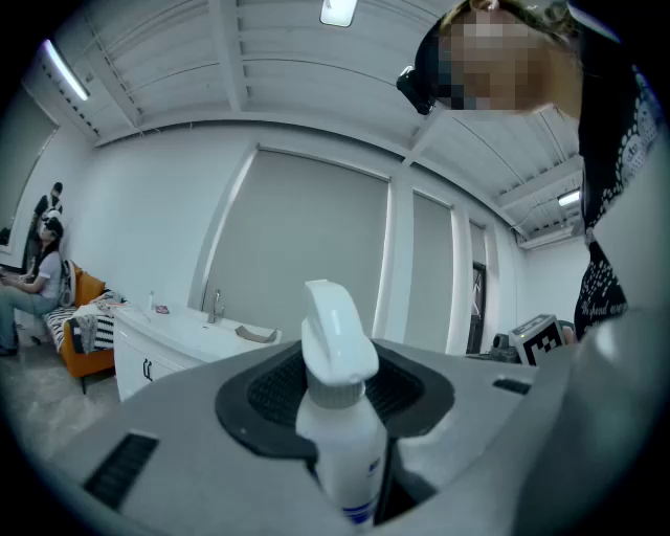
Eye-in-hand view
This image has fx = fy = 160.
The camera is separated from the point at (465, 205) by 1.82m.
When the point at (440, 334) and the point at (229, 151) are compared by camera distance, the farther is the point at (440, 334).
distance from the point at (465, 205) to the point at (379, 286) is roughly 1.84m
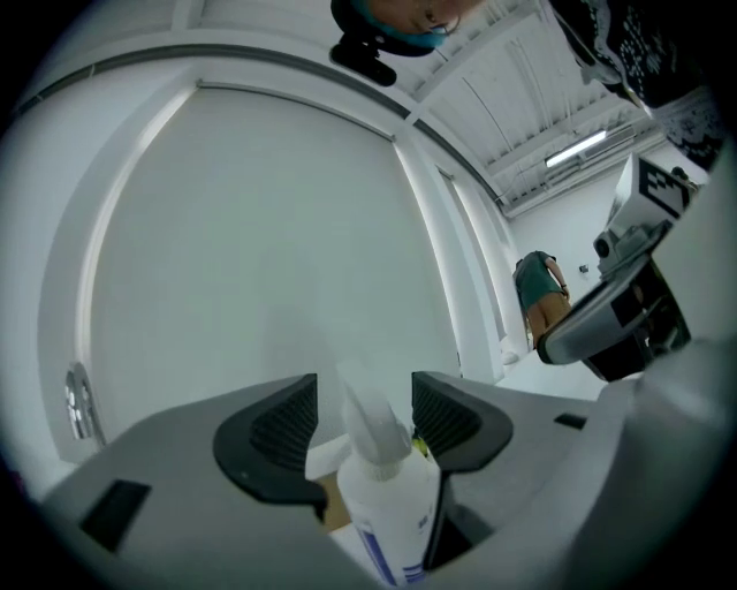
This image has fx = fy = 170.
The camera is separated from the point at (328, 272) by 0.65m.
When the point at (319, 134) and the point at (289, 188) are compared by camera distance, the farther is the point at (319, 134).
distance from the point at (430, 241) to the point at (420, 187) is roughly 0.42m
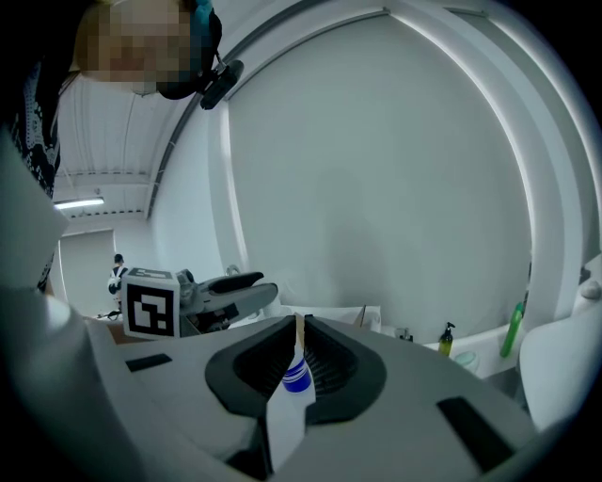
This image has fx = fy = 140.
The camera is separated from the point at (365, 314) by 0.38m.
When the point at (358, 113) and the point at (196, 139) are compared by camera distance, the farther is the point at (196, 139).
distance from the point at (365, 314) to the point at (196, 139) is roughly 1.65m
